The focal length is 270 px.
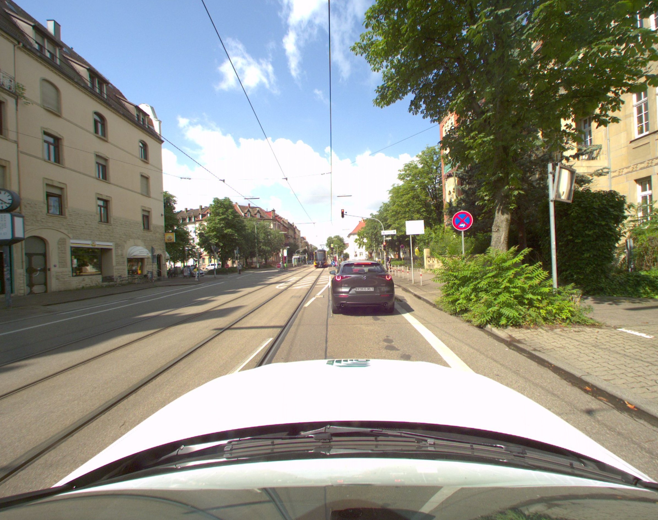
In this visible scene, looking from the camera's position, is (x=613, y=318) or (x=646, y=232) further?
(x=646, y=232)

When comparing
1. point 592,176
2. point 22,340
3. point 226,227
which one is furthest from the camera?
point 226,227

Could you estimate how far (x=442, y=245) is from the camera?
60.4 ft

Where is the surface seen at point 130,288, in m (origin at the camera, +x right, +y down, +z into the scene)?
(-14.56, 2.09, 20.81)

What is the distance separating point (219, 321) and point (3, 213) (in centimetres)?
1266

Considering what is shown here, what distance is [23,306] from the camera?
13.1m

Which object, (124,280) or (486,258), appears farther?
(124,280)

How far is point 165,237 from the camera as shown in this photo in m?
30.6

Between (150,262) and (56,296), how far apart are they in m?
11.7

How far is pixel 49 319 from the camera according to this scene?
10486mm

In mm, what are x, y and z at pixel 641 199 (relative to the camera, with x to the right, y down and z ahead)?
(15640, -2973, 12439)

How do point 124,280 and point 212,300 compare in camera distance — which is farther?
point 124,280

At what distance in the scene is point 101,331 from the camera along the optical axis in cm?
709

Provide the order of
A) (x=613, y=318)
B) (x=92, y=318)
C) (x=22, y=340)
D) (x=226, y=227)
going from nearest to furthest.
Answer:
1. (x=613, y=318)
2. (x=22, y=340)
3. (x=92, y=318)
4. (x=226, y=227)

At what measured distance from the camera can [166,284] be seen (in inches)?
973

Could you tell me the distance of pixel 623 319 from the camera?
5061 millimetres

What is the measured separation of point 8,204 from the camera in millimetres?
12569

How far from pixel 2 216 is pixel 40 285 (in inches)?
317

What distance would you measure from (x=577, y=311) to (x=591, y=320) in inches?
11.0

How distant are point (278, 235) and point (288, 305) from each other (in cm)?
6419

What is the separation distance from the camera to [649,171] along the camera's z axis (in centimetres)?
1060

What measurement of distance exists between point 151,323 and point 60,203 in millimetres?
19107

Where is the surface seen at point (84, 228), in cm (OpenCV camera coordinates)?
(-1815, -235, 2118)
